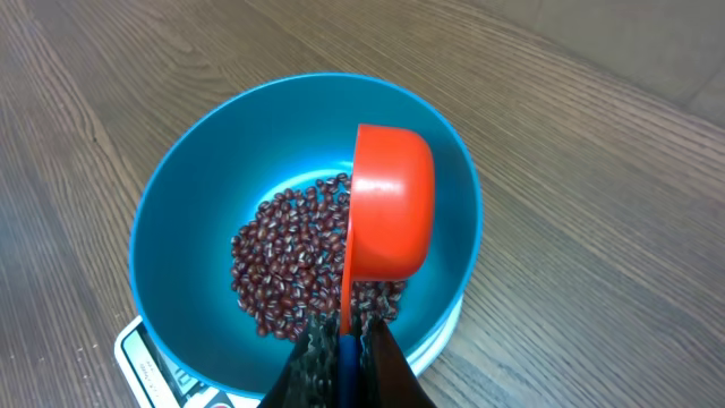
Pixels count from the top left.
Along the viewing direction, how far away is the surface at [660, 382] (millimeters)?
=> 206 mm
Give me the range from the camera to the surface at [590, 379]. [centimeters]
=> 21 cm
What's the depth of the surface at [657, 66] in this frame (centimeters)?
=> 29 cm
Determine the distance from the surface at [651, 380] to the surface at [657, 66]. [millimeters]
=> 236 mm
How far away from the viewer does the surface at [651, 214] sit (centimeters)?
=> 25 cm
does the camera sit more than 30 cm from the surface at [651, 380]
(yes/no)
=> No
